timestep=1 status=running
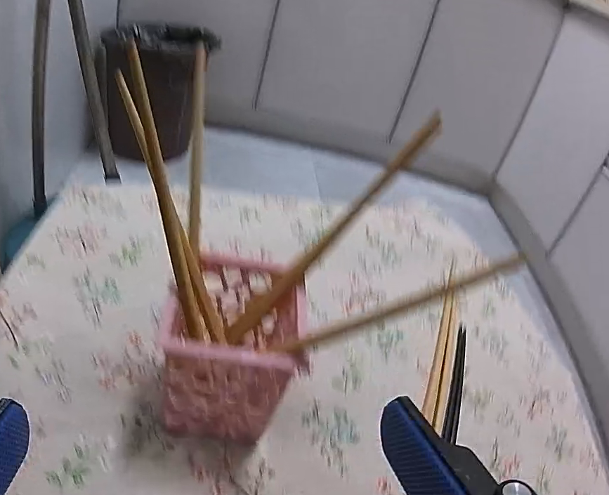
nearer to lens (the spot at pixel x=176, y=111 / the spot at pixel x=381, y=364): the spot at pixel x=381, y=364
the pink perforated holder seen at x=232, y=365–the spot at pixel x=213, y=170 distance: 0.861 metres
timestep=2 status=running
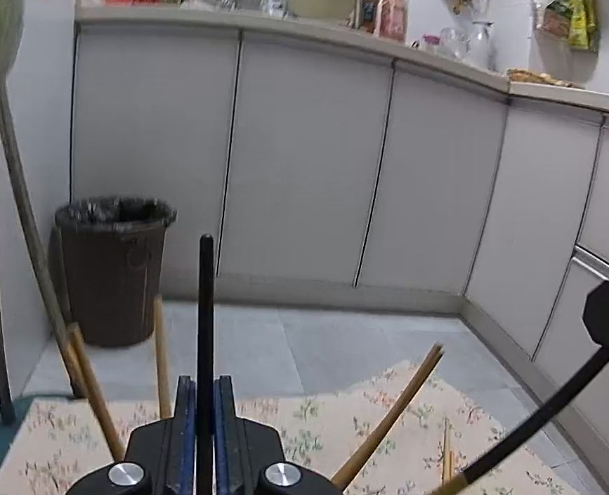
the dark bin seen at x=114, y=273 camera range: 0.826 metres
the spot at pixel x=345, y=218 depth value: 1.184 metres
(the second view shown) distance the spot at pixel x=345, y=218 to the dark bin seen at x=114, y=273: 0.630 metres
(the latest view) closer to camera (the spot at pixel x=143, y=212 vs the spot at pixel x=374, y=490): the spot at pixel x=374, y=490
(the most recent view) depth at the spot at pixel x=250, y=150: 1.058 metres
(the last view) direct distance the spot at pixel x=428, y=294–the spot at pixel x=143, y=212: 0.889 metres
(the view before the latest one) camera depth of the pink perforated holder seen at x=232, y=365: 0.210 metres
